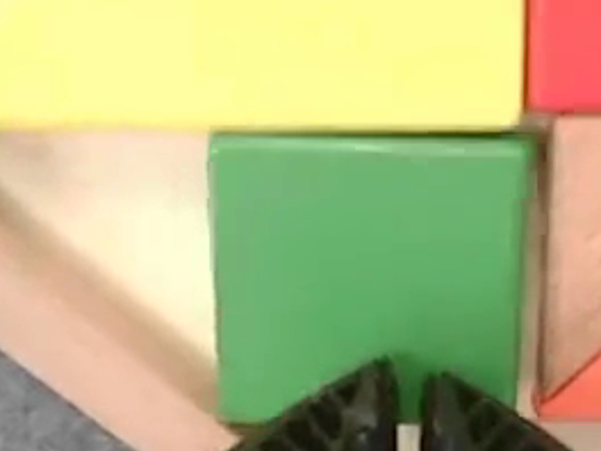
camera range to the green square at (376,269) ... 11.9 cm.
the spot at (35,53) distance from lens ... 11.6 cm.
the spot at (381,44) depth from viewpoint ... 11.0 cm.
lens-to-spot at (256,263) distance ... 12.0 cm.
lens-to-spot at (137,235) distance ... 12.9 cm.
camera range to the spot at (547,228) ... 11.9 cm.
